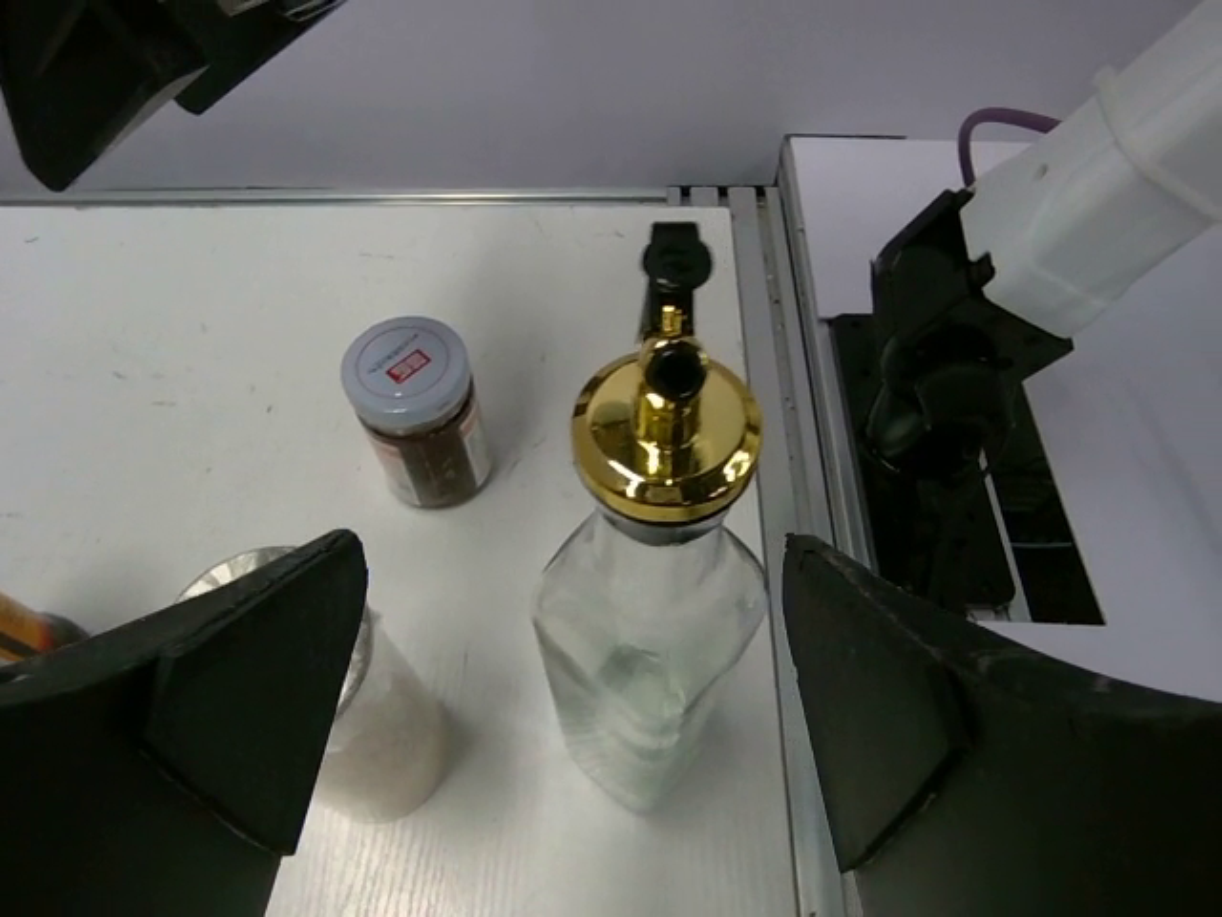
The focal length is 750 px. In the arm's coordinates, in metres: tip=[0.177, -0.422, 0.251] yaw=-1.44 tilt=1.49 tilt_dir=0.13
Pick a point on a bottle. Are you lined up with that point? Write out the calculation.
Bottle: pixel (652, 600)
Spot straight below the gripper: (577, 630)
Offset right in the image: about 0.017 m
Offset up in the image: about 0.000 m
Image right, in the arm's axes = (cos(yaw), sin(yaw)) = (cos(-1.44), sin(-1.44)) = (0.130, -0.991)
Image up, in the arm's axes = (-sin(yaw), cos(yaw)) = (0.991, 0.130)
Move = offset right * image right + offset up * image up = 0.017 * (0.130, -0.991) + 0.000 * (0.991, 0.130) = (0.002, -0.017) m
Target = tip + move = (0.177, -0.422) + (0.002, -0.017) = (0.179, -0.439) m
Length of the move = sqrt(0.002^2 + (-0.017)^2) = 0.017 m
Lined up (within 0.02 m)? 0.017 < 0.02, so yes
